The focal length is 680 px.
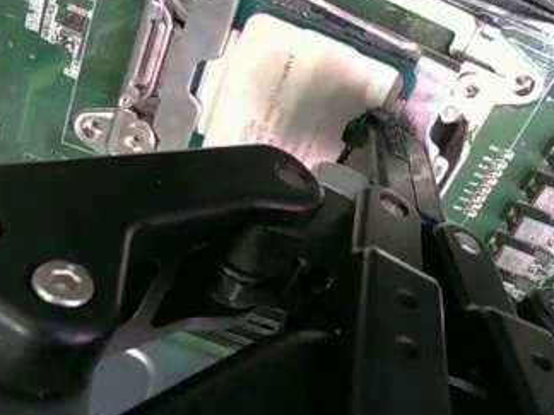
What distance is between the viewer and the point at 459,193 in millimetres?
179

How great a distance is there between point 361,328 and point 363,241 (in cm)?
2.5

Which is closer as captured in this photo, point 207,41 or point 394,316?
point 394,316

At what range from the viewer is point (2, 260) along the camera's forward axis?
0.075m

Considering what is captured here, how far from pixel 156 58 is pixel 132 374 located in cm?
10.0

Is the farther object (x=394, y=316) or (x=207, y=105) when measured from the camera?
(x=207, y=105)

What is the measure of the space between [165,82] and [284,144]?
0.032 m

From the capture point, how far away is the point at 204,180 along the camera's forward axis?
0.105m

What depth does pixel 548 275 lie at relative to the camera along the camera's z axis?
18.9 centimetres

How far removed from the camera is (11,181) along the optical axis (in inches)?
3.39

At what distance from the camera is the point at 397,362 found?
0.080m

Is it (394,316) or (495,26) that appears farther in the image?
(495,26)

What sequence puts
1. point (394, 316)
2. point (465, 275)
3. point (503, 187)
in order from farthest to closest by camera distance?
1. point (503, 187)
2. point (465, 275)
3. point (394, 316)

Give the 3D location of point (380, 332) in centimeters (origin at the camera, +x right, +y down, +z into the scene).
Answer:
(1.3, 1.6, 8.4)

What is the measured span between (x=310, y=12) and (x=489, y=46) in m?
0.043

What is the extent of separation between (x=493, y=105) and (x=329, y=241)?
70 millimetres

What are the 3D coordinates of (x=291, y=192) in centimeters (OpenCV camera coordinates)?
(0.3, -0.3, 11.3)

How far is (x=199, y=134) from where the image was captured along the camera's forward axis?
0.174 metres

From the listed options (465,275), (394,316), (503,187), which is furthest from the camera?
(503,187)

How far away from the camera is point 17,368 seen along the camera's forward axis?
72 mm

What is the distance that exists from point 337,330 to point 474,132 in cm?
9.2

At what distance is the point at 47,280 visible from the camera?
0.075 metres

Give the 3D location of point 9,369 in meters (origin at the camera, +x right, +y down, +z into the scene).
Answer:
(-0.028, 0.017, 0.073)
